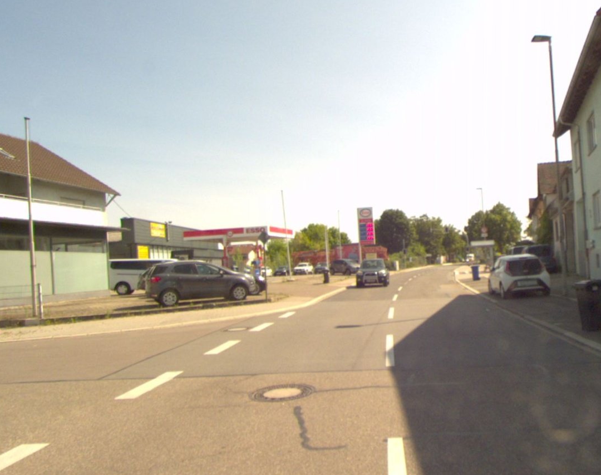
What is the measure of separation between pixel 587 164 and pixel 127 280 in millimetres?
23953

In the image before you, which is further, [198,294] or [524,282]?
[198,294]

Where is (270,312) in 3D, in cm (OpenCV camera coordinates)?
(-85, 259, 1778)

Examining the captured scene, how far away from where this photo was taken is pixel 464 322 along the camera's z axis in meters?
12.3

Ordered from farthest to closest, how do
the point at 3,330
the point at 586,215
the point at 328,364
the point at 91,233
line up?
the point at 91,233 > the point at 586,215 > the point at 3,330 > the point at 328,364

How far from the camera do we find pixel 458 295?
20748mm

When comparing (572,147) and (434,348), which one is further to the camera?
(572,147)

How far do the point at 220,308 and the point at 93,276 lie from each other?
1186cm

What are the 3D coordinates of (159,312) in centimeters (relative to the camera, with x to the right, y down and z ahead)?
(-465, 268, 1880)

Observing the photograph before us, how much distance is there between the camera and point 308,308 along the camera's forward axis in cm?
1885

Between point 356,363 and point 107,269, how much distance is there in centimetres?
2337

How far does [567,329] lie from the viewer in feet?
31.7

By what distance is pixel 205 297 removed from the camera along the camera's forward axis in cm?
1980

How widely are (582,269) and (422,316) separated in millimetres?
12603

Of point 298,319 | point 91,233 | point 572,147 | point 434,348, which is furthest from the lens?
point 91,233

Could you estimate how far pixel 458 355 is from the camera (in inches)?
329

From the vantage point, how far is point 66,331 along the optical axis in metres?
16.4

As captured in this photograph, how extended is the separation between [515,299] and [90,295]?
20784 mm

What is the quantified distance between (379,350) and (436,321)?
158 inches

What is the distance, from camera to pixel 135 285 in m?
29.8

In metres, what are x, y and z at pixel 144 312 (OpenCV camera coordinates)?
(-5.23, 2.69, 19.12)

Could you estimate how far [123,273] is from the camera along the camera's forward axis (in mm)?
29826

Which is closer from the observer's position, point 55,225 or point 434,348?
point 434,348
